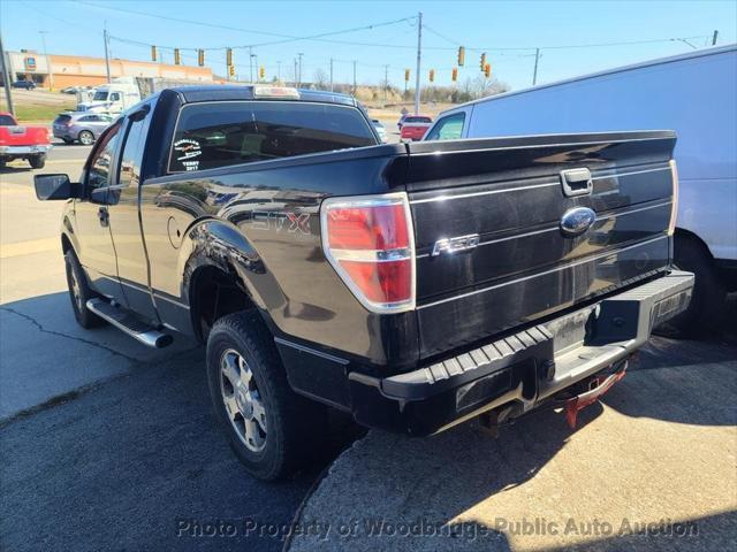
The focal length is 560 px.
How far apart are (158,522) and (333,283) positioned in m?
1.56

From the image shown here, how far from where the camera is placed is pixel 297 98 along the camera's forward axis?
4.29 m

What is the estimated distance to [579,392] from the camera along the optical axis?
273 centimetres

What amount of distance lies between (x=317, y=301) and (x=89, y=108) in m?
36.5

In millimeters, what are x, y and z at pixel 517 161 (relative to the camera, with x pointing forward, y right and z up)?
(2299, 608, 467)

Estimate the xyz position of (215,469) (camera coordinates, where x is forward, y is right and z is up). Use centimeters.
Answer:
(311, -84, -107)

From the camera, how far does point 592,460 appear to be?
2965mm

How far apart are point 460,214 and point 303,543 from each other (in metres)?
1.55

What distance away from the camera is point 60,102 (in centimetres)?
5644

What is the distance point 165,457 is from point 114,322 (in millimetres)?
1498

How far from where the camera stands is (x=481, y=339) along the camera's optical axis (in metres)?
2.29

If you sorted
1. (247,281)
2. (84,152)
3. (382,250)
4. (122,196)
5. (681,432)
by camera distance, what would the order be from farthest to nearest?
(84,152), (122,196), (681,432), (247,281), (382,250)

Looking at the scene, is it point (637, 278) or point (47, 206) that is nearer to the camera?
point (637, 278)

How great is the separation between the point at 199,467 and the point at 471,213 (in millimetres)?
2104

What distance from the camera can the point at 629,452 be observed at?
3.03 meters

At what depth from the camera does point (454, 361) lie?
7.00 feet

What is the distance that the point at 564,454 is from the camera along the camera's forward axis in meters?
3.02

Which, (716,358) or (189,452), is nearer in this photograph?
(189,452)

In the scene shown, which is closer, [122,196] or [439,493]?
[439,493]

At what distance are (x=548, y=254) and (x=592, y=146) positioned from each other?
0.56 meters

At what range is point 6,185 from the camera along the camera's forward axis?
16750mm

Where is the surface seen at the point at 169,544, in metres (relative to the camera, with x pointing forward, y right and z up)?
(2.55, -0.90, -1.21)

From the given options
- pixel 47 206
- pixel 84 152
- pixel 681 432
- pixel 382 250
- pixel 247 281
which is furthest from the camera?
pixel 84 152
